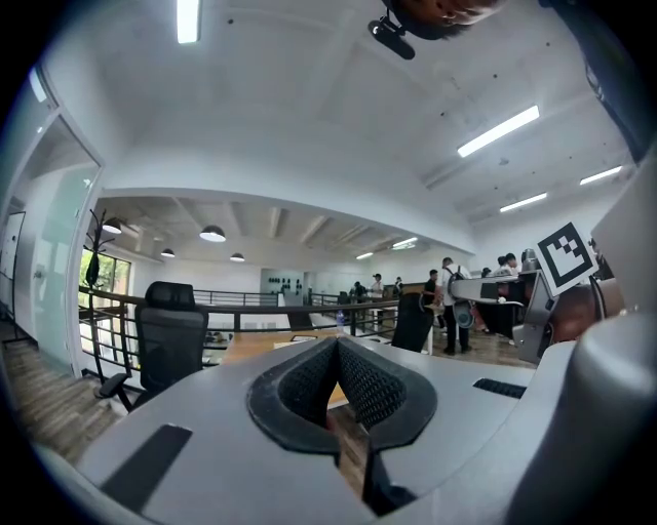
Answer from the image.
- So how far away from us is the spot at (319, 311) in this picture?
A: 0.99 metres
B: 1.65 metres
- B
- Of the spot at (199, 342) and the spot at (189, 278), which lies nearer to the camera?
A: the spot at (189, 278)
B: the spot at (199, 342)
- B
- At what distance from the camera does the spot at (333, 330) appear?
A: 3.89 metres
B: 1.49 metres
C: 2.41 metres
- B
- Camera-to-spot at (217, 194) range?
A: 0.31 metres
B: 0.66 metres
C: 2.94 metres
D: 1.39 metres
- D
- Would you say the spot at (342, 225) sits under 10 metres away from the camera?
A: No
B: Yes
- B
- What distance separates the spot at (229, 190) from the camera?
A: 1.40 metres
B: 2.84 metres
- A
